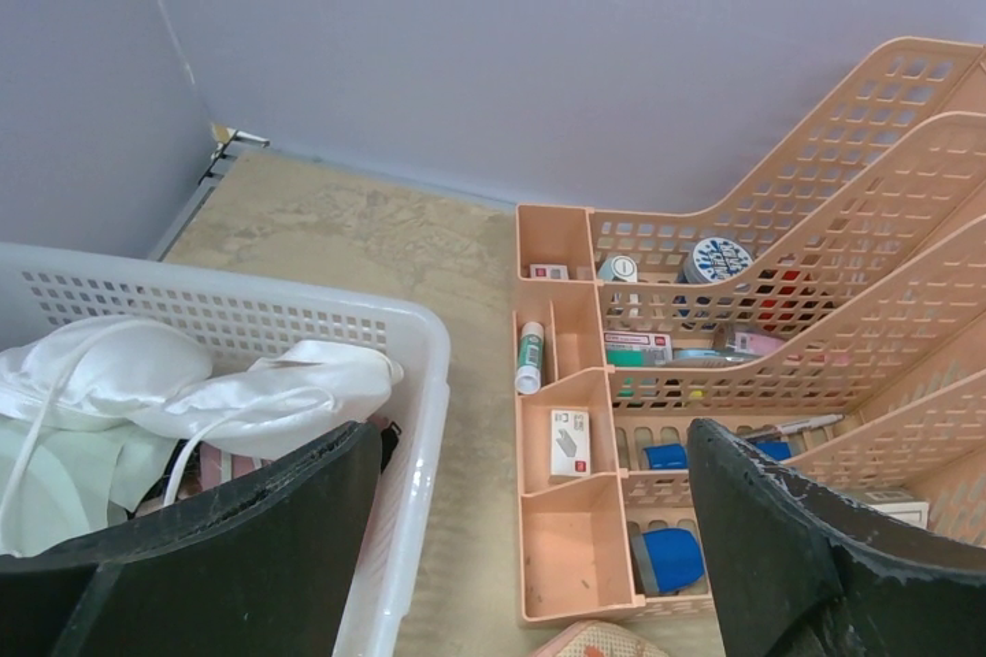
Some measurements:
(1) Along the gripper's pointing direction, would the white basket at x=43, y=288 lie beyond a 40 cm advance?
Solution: Nope
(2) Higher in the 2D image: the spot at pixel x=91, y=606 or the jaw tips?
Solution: The jaw tips
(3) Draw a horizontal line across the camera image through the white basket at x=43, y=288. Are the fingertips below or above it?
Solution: Below
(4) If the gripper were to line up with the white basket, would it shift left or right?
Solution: Left
